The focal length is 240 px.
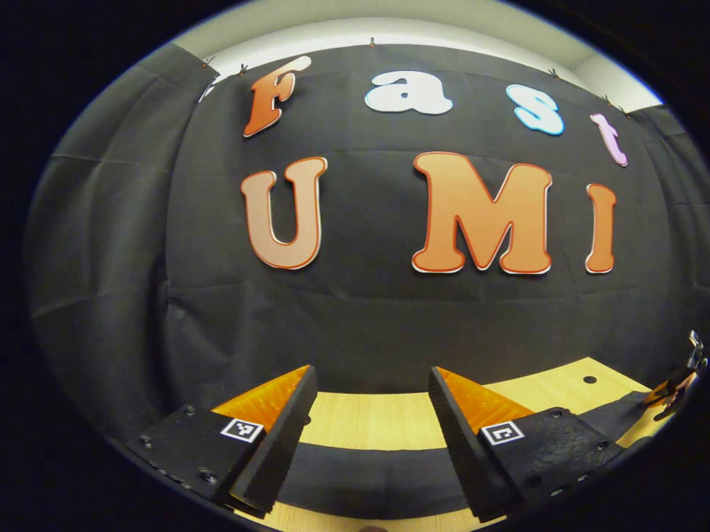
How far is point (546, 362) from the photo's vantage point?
502 mm

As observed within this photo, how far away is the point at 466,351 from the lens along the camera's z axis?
522 mm

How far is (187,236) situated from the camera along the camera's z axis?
1.924ft

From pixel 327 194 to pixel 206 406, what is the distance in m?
0.835

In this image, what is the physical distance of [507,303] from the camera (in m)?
0.494

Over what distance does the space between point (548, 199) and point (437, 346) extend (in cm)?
53.4

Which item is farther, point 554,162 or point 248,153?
point 248,153

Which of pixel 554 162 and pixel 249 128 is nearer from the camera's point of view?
pixel 554 162

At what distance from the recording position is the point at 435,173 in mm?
486

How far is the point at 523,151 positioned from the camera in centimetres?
44.1

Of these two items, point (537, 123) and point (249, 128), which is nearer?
point (537, 123)

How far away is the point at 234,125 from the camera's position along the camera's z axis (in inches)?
24.60

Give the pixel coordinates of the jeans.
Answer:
(368, 484)

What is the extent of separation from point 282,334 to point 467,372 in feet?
1.716

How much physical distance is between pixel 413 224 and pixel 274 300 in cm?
42.0

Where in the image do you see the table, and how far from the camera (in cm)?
[376, 420], 45.8 cm

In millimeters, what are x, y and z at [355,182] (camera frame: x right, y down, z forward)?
(-2, -228, 540)

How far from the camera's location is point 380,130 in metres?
0.515

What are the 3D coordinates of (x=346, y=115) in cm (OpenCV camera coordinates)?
(-3.4, -47.3, 53.2)
